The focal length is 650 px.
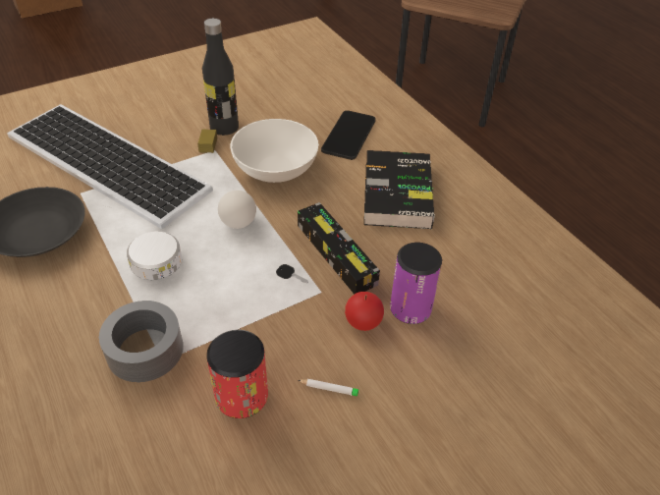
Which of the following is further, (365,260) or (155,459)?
(365,260)

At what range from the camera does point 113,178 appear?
120.6 cm

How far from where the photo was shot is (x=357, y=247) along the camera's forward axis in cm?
106.7

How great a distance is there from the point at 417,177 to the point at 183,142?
1.575ft

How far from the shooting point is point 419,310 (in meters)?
0.980

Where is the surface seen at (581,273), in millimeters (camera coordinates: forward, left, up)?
(1090, -426, -44)

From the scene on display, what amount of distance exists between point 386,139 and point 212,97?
0.360 meters

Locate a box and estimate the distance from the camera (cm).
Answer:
(338, 248), 106.4 cm

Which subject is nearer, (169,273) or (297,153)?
(169,273)

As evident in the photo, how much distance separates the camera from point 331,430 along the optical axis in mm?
879

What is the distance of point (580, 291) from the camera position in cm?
106.2

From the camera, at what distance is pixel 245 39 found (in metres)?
1.611

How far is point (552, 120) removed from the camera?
2.758 meters

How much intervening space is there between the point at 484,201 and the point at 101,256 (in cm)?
69.1

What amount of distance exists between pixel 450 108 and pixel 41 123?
188.1 centimetres

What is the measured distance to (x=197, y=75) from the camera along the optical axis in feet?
4.897

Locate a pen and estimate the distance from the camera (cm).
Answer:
(330, 387), 91.5 cm

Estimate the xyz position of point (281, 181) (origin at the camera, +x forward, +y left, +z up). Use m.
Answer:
(1.202, 0.090, 0.123)

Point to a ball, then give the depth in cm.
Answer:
[237, 209], 109.8 cm

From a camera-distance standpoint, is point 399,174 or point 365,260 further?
point 399,174
